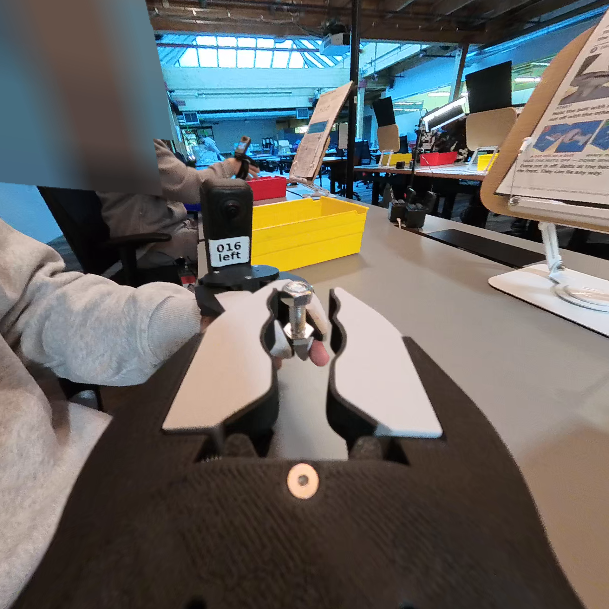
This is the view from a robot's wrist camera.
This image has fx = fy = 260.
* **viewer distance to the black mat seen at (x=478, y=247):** 595 mm
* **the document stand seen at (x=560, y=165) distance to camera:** 327 mm
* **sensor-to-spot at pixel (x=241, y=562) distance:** 41 mm
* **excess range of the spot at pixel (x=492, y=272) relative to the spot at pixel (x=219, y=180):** 261 mm
